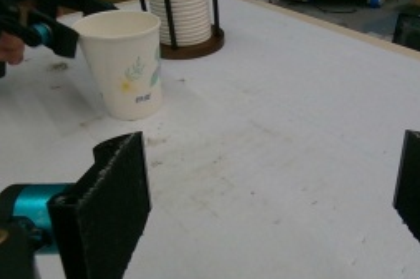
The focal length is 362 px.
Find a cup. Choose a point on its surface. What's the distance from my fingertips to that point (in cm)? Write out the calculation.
Where the fingertips would meet: pixel (272, 195), depth ≈ 11.2 cm
Cup: pixel (125, 63), depth ≈ 29.9 cm
Ahead = object depth − fingertip depth = 29.9 − 11.2 = 18.7 cm
Right of the fingertips ≈ -10.7 cm
Down from the fingertips ≈ -9.8 cm
Distance = √(ahead² + right² + down²) = √(18.7² + (-10.7)² + (-9.8)²) = 23.7 cm
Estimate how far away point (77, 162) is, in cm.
29.1
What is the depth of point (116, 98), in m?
0.321
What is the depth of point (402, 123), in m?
0.328
